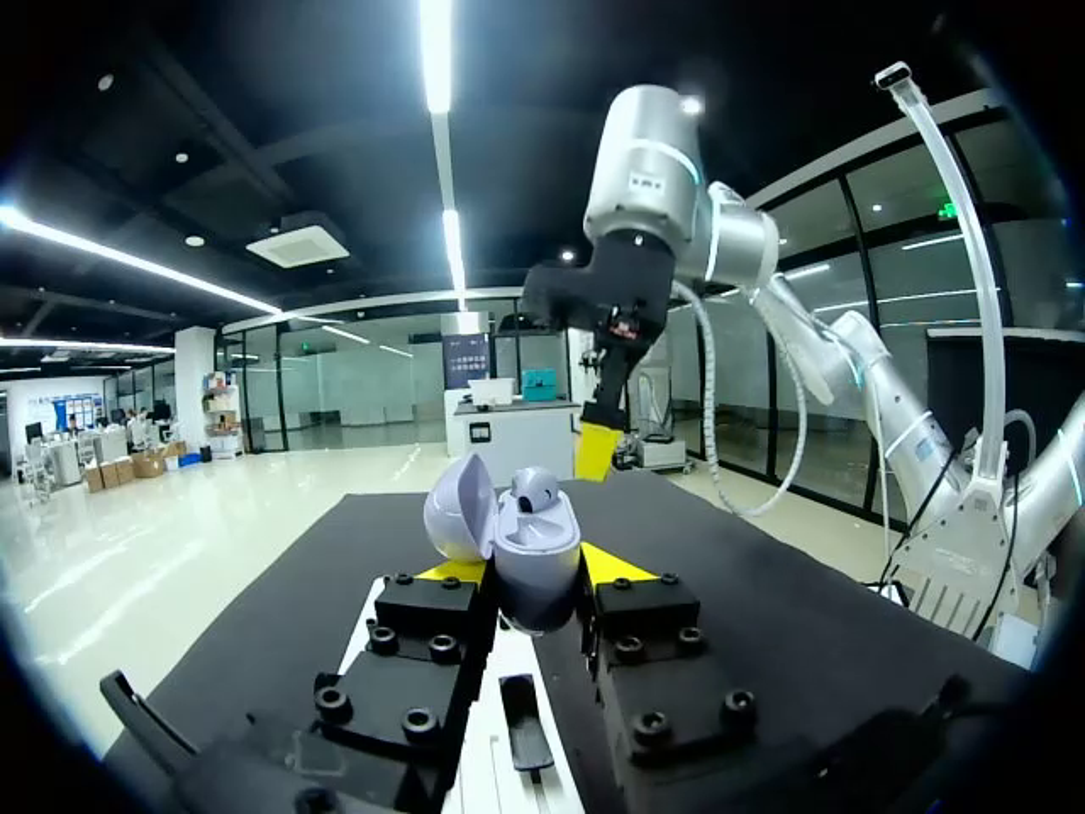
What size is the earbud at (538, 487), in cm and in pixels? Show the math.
Actual size: about 1.5 cm
Edge pixels: (512, 496), (557, 481)
Apparent size = sqrt((557 - 512)^2 + (496 - 481)^2) = 47 px
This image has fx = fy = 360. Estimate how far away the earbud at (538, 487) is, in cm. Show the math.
Depth = focal length * actual size / apparent size = 360 * 1.5 / 47 = 11.5 cm
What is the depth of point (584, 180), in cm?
262.5
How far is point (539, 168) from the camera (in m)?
2.434
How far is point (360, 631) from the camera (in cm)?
25.0
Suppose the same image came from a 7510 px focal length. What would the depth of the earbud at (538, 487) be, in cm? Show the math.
Depth = focal length * actual size / apparent size = 7510 * 1.5 / 47 = 239.7 cm
